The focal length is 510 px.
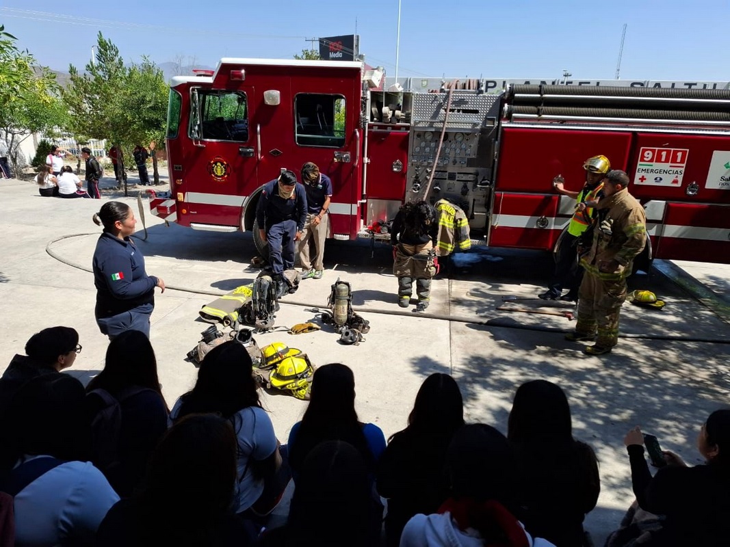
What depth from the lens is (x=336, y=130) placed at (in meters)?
7.34

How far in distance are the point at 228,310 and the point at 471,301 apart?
10.2 ft

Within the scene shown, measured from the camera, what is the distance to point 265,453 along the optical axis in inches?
95.6

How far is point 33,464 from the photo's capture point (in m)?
1.90

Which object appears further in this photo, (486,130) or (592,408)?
(486,130)

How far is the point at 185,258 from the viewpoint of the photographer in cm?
837

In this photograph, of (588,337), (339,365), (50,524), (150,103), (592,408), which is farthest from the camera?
(150,103)

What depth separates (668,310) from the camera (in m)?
6.55

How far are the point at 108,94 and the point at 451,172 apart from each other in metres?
13.8

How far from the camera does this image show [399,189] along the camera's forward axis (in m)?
7.64

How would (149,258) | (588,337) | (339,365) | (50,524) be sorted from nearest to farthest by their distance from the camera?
(50,524) → (339,365) → (588,337) → (149,258)

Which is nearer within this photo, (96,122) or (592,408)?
(592,408)

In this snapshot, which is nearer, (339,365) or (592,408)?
(339,365)

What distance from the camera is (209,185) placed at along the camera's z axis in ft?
25.6

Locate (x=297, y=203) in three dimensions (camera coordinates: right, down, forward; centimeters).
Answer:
(-89, -93, 675)

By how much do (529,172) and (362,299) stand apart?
2816 mm

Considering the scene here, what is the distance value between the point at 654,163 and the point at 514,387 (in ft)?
13.0

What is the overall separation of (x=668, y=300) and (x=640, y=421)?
3582 mm

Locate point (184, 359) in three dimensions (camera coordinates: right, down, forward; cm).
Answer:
(-169, 81, 479)

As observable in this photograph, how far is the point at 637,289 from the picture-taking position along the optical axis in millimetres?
7422

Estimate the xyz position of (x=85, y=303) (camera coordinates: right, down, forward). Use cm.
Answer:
(-332, 36, 608)

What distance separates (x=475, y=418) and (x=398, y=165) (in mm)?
4486

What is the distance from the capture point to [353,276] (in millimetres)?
7633
